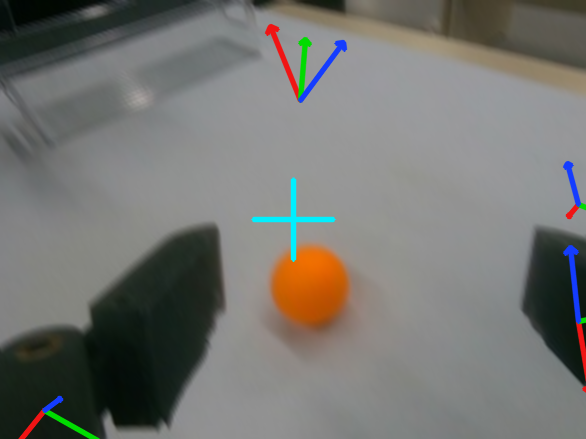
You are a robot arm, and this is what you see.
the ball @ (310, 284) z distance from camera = 19.1 cm
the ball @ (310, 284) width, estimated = 3.8 cm
